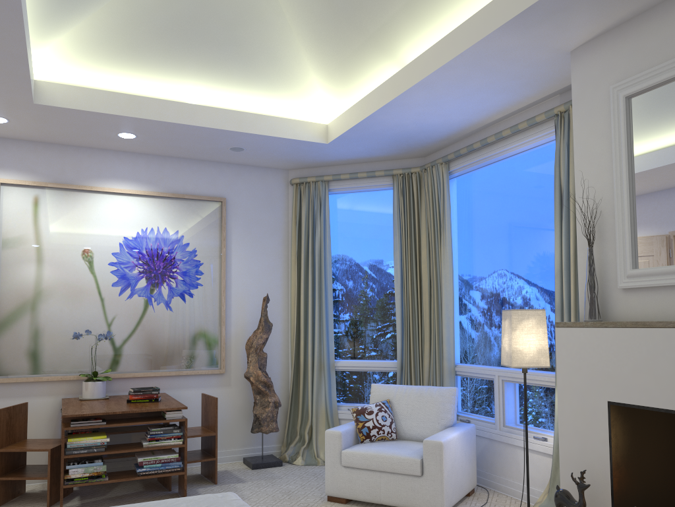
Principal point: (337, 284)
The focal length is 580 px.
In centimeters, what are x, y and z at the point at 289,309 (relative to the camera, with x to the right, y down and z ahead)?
(-42, 21, 512)

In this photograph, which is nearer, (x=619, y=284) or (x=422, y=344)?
(x=619, y=284)

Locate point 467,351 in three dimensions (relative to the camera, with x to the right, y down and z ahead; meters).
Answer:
(0.98, 0.50, 4.40)

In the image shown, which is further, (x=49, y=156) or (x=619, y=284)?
(x=49, y=156)

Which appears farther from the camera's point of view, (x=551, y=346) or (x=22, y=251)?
(x=22, y=251)

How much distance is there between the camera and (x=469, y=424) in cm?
392

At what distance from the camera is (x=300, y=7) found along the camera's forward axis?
3636 millimetres

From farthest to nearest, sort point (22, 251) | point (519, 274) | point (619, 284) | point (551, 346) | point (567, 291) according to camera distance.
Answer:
point (22, 251), point (519, 274), point (551, 346), point (567, 291), point (619, 284)

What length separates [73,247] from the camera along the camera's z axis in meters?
4.40

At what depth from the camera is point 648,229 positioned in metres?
2.53

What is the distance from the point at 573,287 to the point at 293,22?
241 centimetres

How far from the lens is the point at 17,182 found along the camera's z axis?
425cm

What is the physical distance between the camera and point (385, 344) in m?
4.91

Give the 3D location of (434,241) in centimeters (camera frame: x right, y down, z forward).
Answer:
(76, -34, 460)

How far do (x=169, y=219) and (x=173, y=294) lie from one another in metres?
0.61

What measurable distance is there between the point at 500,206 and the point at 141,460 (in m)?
2.93

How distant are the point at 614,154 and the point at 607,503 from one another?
1.57 metres

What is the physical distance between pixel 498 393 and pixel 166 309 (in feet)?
8.57

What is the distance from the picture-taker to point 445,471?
3.39m

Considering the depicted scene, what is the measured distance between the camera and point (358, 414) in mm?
3896

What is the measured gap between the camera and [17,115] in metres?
3.81

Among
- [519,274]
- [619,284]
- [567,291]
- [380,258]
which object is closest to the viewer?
[619,284]

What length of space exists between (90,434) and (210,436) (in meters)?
0.88
